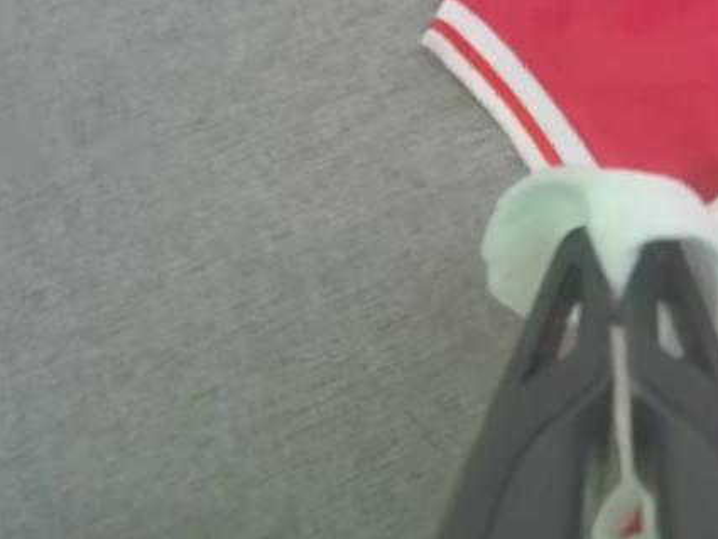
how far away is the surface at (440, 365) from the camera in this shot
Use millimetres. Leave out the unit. 190
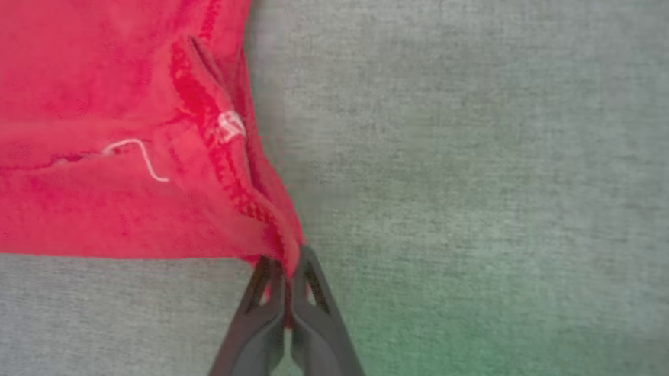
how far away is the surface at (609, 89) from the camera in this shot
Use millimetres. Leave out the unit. 118
